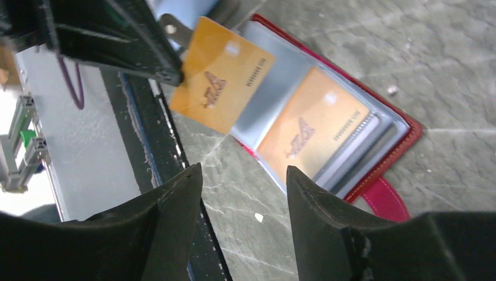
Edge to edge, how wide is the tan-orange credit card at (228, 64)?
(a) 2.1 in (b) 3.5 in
(a)
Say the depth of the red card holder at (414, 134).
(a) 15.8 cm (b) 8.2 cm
(a)
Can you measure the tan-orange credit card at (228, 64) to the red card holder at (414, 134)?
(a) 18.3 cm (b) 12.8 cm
(b)
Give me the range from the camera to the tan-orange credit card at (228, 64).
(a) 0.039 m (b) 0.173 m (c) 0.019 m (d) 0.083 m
(b)
